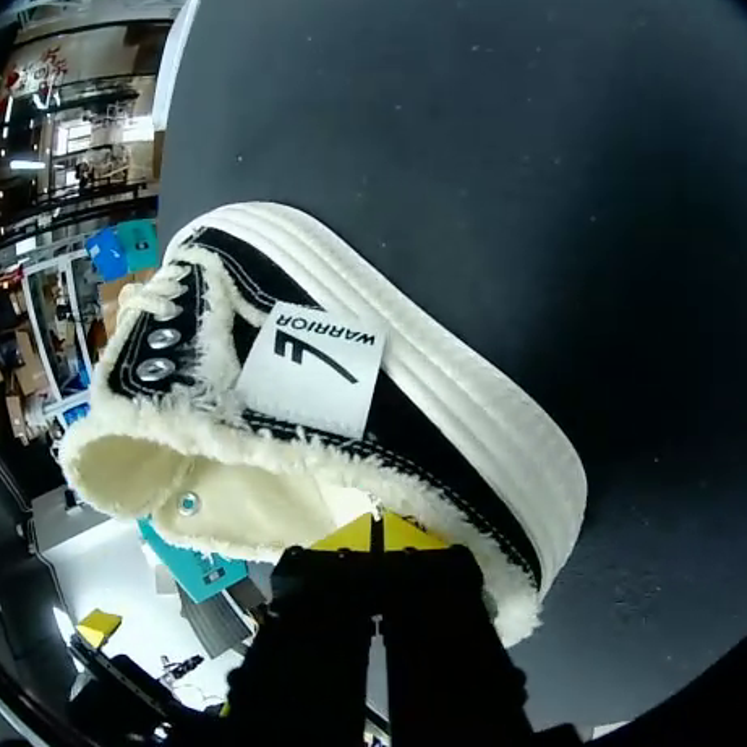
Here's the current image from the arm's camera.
How far should the jaws open to grab the white square label seen at (310, 365)? Roughly is fine. Write numbers in words.
Answer:
thirty-four millimetres
Tell me the distance from the viewpoint to the white square label seen at (310, 365). Roughly is fine. Write numbers in words.
Answer:
eighty-eight millimetres
In the actual world, the black canvas shoe seen at (430, 431) is how far from the white square label seen at (310, 365)? Roughly is fine. Write numbers in words.
Answer:
thirty-five millimetres
